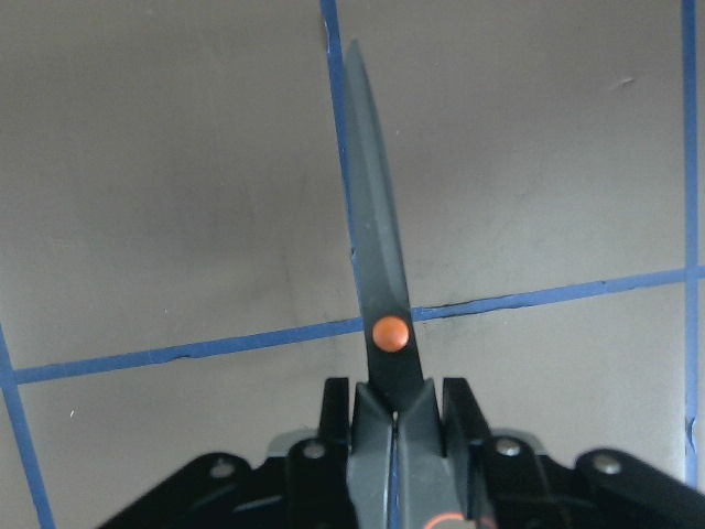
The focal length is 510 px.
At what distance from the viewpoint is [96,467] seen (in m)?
0.346

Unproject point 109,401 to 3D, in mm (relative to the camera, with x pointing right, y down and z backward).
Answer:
(-166, 93, -340)

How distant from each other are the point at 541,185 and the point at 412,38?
0.424 ft

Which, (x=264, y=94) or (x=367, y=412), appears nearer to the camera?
(x=367, y=412)

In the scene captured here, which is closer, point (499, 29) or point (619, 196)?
point (499, 29)

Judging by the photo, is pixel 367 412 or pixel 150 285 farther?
pixel 150 285

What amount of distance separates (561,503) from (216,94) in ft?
0.975

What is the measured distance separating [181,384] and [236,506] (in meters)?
0.260

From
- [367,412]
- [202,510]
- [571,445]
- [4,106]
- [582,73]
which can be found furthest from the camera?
[571,445]

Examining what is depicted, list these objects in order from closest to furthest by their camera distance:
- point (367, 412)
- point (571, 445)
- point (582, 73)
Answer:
point (367, 412), point (582, 73), point (571, 445)

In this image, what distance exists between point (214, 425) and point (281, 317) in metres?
0.089

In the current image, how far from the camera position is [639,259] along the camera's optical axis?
36.0 cm

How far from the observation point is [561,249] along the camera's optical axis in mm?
353

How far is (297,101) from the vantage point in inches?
12.70

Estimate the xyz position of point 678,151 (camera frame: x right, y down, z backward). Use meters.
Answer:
(0.222, -0.077, -0.352)

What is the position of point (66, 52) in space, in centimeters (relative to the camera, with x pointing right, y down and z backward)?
(-17.5, -12.7, -30.5)

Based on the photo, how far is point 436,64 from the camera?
0.327 m

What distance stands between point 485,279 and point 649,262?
0.120m

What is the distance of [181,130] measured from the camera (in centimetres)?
31.8

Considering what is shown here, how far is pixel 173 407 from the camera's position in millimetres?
345

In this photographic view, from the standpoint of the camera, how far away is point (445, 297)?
35.0 centimetres

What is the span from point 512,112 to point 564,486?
0.277 m

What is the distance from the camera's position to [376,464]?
142mm
